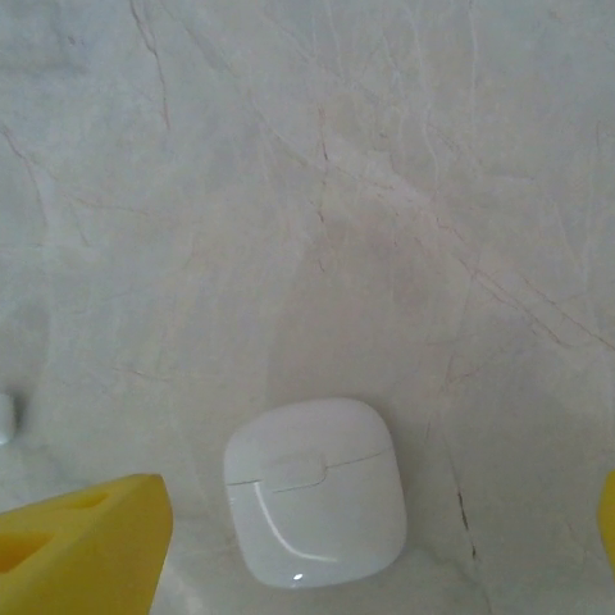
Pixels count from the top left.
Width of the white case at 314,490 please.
About 0.045 meters.

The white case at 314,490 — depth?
About 0.124 meters.

